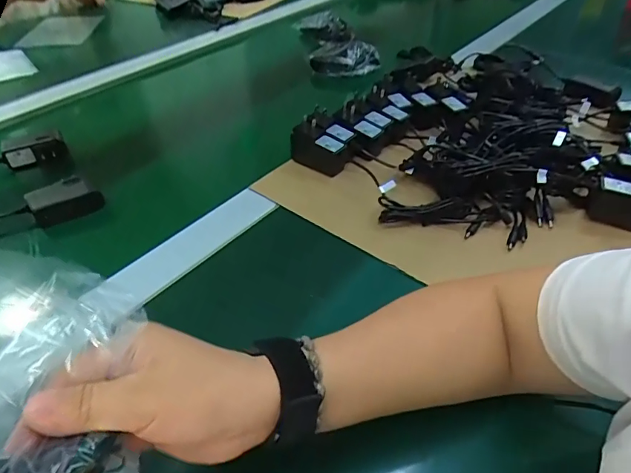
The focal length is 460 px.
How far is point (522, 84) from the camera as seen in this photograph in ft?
2.089

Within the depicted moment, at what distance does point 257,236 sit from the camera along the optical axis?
519 millimetres

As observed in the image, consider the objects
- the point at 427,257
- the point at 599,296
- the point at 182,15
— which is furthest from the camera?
the point at 182,15

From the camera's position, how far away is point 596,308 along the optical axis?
240 mm

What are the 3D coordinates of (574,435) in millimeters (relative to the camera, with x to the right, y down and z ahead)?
(182, 140, 321)

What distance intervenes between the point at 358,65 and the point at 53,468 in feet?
2.554

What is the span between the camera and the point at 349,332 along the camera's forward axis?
294mm

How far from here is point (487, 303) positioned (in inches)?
12.21

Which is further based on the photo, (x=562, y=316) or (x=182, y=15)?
(x=182, y=15)

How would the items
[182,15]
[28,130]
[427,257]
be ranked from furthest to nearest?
1. [28,130]
2. [182,15]
3. [427,257]

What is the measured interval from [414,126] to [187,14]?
0.709 meters

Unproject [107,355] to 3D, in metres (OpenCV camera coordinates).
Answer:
(-0.099, 0.057, 0.218)

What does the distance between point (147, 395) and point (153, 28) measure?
1129 mm

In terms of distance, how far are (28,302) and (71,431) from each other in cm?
6.1

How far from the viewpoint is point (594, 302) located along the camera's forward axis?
242 millimetres

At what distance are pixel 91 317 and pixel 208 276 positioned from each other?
0.938ft

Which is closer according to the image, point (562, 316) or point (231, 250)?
point (562, 316)

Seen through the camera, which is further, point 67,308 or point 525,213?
point 525,213

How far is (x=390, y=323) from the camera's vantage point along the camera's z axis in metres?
0.302

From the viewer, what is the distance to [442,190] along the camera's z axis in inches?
20.56

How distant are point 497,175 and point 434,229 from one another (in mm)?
90

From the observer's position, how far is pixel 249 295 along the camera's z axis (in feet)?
1.675

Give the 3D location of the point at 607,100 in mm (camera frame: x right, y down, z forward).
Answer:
(430, -200, 673)
